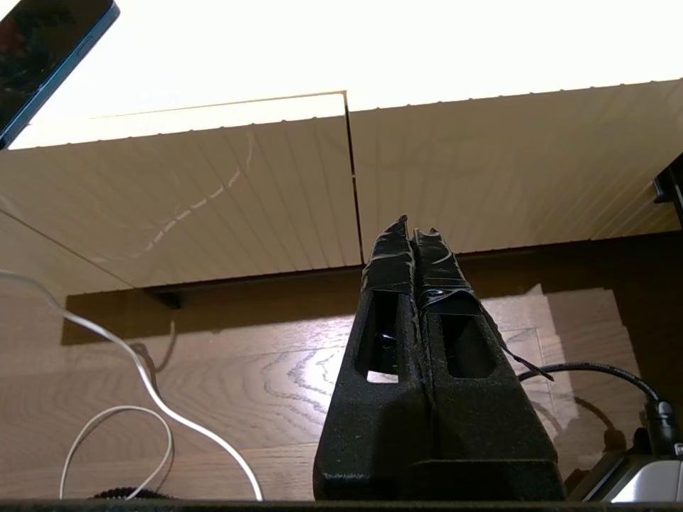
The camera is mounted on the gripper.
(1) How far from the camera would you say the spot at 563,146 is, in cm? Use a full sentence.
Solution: The range from the camera to the spot at 563,146 is 40.9cm.
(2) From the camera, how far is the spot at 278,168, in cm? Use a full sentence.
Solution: The spot at 278,168 has a depth from the camera of 41.7cm.
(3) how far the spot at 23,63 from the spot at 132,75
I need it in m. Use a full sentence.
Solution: Taking depth into account, the spot at 23,63 and the spot at 132,75 are 0.093m apart.
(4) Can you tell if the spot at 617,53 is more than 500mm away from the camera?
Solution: no
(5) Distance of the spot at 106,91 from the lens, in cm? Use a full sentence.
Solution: Looking through the camera, the spot at 106,91 is about 38.6cm away.
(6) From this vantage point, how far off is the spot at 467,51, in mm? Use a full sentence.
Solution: Relative to the camera, the spot at 467,51 sits at a depth of 366mm.
